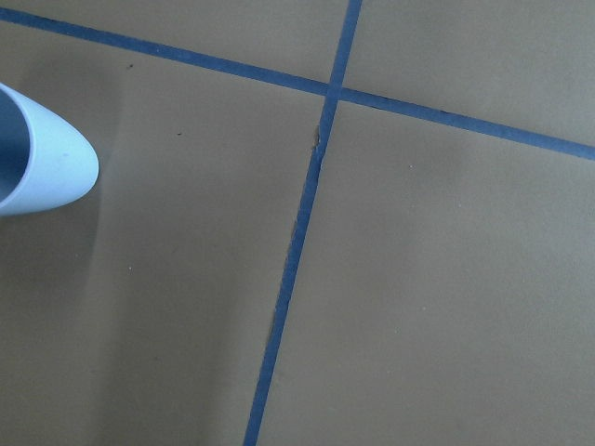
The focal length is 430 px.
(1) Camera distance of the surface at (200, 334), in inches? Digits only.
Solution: 13.3
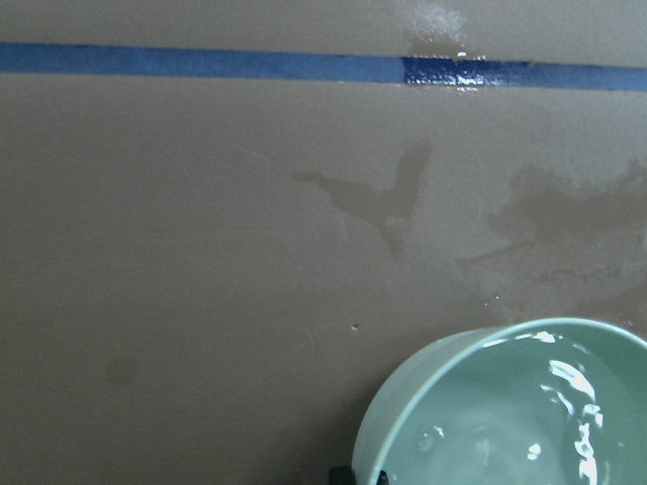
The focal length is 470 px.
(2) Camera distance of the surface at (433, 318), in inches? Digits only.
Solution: 7.1
